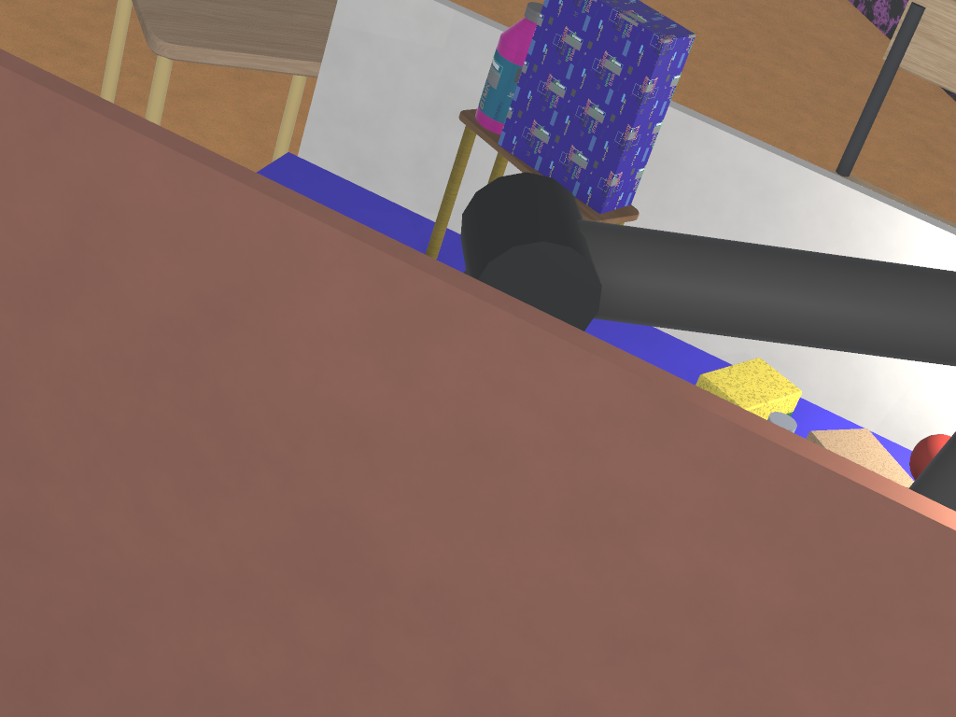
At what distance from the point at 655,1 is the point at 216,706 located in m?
4.23

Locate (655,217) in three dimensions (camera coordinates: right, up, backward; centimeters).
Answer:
(22.3, 17.6, -214.5)

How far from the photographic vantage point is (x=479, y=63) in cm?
215.3

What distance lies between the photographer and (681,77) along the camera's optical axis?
4777 mm

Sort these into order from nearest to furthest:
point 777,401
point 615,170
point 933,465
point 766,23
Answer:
1. point 933,465
2. point 615,170
3. point 777,401
4. point 766,23

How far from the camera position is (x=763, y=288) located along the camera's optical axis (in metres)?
1.41

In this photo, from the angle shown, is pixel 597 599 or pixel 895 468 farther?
pixel 895 468

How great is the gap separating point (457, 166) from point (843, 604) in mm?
1099

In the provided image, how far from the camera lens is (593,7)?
185.0 cm

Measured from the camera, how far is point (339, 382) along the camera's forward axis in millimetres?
1129

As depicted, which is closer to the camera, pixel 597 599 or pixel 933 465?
pixel 597 599

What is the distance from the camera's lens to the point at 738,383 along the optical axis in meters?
2.01

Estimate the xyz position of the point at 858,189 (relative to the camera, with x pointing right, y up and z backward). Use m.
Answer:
(0.451, 0.200, -2.031)

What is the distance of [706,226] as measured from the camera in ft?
6.96

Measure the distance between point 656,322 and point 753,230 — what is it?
713 millimetres

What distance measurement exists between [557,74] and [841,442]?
0.53 meters

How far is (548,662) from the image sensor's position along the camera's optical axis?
115.6cm
